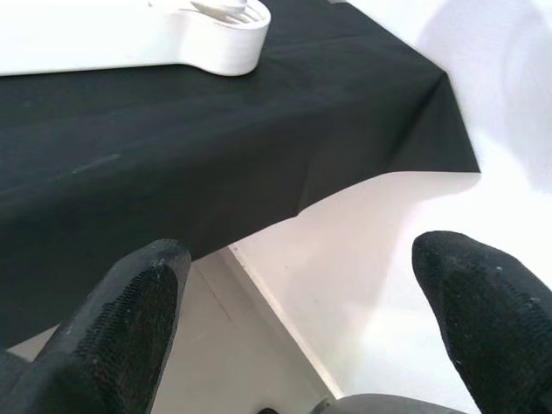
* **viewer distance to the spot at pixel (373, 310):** 61 cm
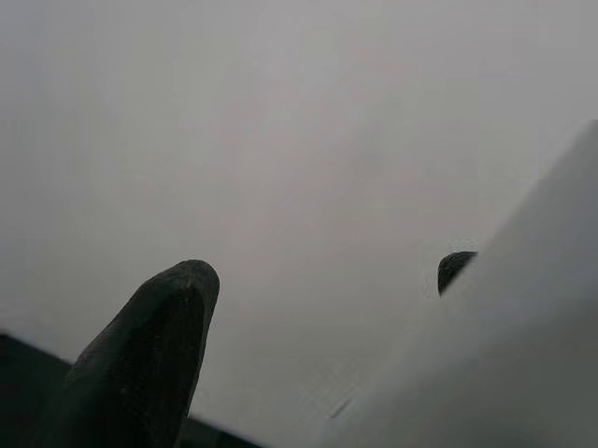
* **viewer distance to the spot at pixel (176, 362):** 7 cm
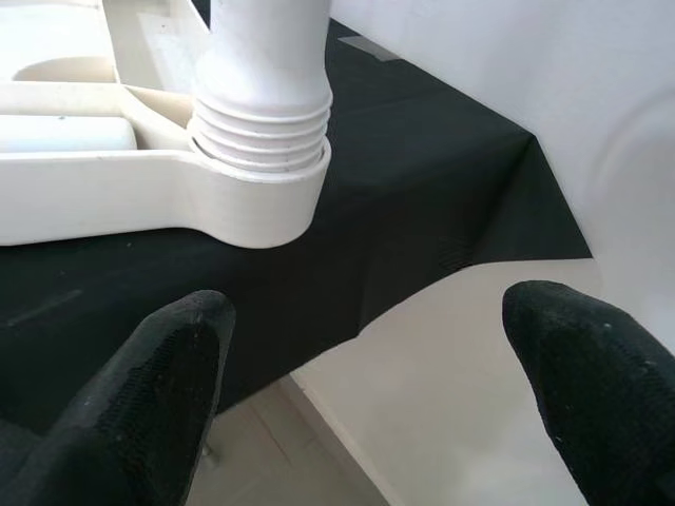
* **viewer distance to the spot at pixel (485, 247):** 39 cm
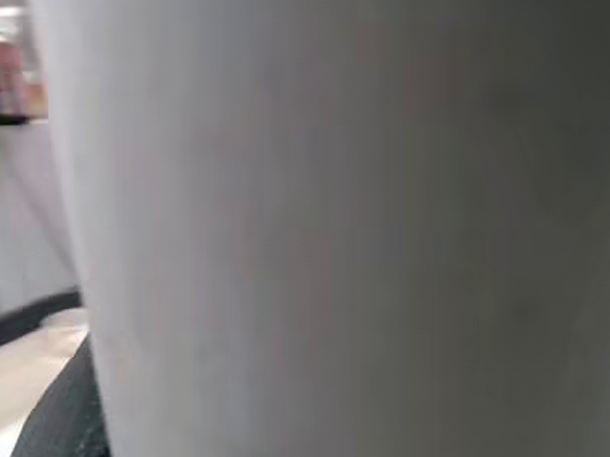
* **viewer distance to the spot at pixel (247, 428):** 6 cm
